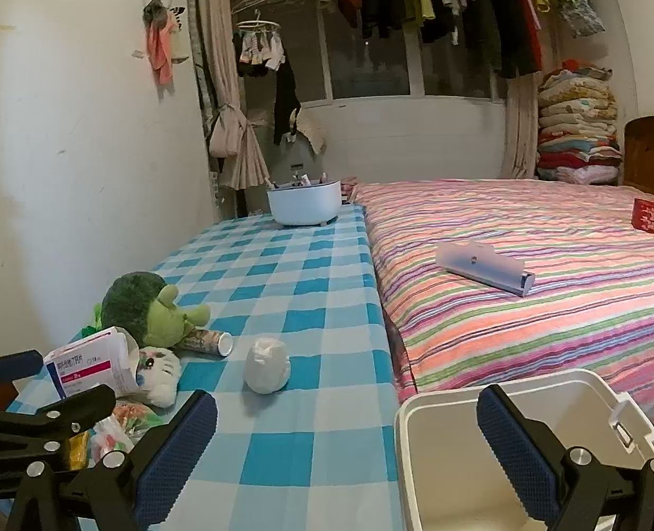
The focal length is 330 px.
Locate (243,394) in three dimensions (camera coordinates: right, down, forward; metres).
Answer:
(-0.084, 0.127, 0.298)

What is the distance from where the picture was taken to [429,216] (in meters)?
0.863

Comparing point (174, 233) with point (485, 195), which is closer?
point (485, 195)

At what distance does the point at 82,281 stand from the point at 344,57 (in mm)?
2653

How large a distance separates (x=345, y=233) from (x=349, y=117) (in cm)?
216.4

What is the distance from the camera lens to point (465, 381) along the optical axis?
33.3 cm

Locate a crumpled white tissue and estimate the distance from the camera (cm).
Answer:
(268, 365), 26.5 cm

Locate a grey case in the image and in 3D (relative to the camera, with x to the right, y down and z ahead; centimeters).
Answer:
(487,262), at (22.4, -0.7, 41.7)

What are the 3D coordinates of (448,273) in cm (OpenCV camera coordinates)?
(19.3, 1.1, 49.4)

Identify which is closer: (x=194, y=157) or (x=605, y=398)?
(x=605, y=398)

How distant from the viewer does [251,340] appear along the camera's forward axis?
39.5cm

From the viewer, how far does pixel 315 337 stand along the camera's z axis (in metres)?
0.383

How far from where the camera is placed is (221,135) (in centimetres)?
167.5

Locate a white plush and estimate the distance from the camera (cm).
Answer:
(159, 372), 28.6 cm

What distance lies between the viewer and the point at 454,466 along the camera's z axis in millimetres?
265

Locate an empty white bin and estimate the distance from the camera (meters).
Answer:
(463, 485), 0.269 meters

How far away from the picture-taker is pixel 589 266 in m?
0.452

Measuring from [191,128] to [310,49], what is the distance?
5.162 feet

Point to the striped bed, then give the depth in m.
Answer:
(585, 277), 0.415 m

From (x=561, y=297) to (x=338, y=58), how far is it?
9.119 ft

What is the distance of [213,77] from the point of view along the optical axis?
1581 mm

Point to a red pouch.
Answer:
(651, 216)
